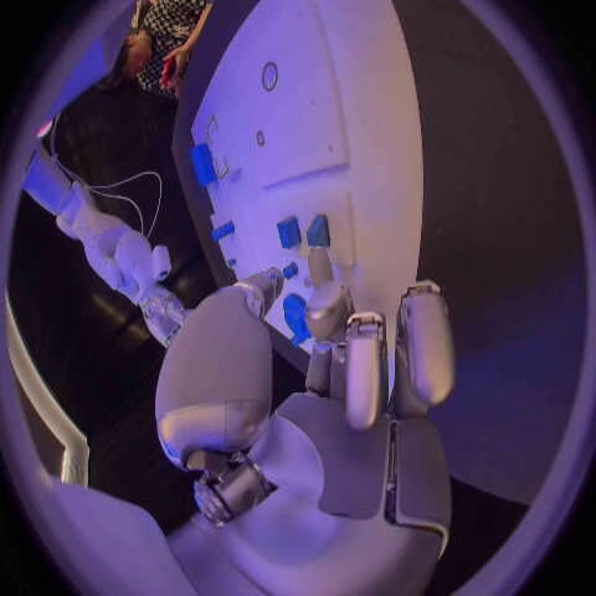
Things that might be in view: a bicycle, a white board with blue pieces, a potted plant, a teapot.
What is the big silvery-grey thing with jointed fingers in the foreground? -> It is a robotic hand.
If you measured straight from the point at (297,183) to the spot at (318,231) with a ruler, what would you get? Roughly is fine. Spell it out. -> five centimetres
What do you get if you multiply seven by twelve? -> Seven times twelve is eighty-four.
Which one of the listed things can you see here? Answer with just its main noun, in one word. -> Board
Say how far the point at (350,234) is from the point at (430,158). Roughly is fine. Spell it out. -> seven centimetres
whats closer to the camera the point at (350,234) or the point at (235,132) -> the point at (350,234)
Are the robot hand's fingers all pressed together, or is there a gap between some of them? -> There is a gap between some of the fingers.
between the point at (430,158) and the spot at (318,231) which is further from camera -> the spot at (318,231)
